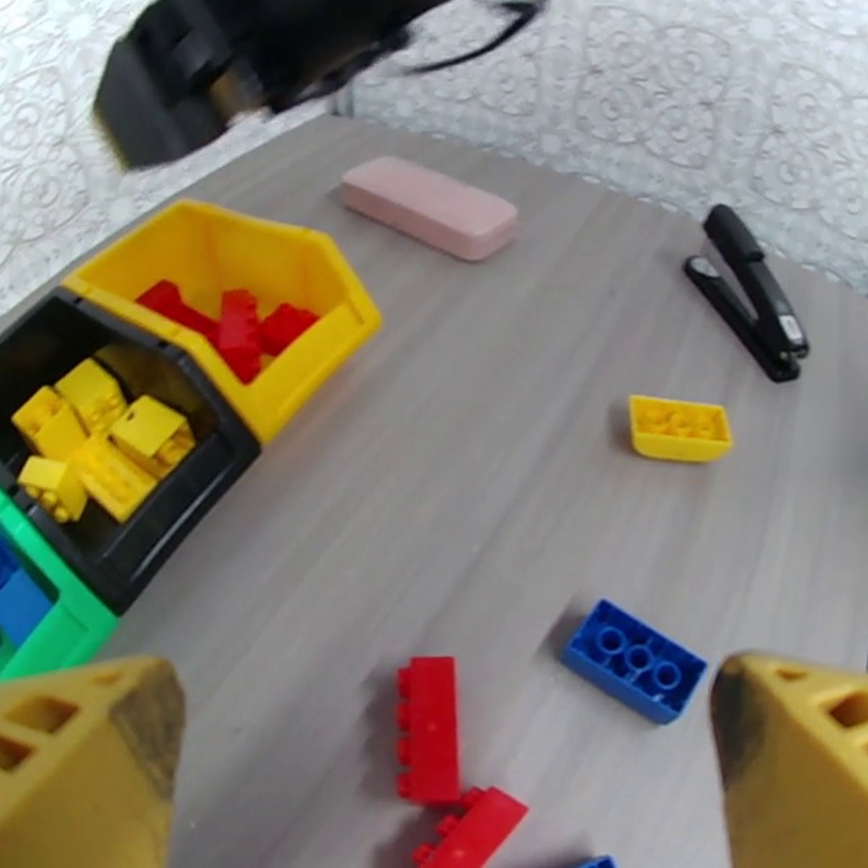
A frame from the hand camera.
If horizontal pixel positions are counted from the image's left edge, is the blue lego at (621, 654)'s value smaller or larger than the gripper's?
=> larger
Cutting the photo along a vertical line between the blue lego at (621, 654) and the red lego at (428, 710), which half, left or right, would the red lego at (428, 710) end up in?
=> left
